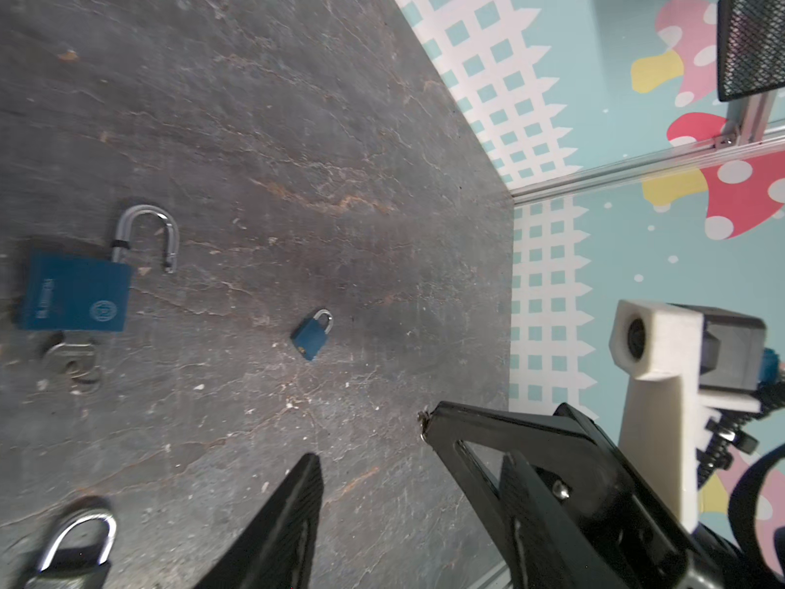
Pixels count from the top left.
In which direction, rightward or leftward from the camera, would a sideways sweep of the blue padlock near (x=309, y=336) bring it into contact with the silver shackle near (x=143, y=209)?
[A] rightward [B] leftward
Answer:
B
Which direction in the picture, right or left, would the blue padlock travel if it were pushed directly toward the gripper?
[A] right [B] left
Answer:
A
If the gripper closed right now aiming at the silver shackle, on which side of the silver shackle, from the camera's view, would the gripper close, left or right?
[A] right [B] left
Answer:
A
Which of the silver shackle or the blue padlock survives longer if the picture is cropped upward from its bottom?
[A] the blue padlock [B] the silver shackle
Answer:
B
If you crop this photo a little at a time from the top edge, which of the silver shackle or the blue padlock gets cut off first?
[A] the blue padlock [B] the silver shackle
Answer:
B
